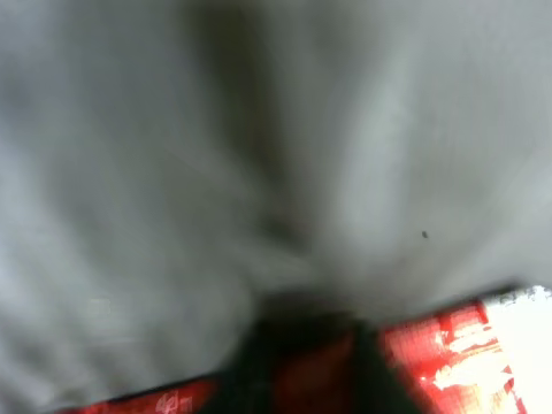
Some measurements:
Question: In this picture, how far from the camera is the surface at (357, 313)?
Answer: 3.8 in or so.

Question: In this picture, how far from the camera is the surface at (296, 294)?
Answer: 3.5 in or so.

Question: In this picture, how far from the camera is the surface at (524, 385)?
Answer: 3.2 in or so.

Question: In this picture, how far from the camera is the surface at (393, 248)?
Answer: 3.3 in or so.

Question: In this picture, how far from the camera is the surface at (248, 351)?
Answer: 3.1 in or so.

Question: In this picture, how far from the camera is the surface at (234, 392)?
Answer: 2.5 in or so.

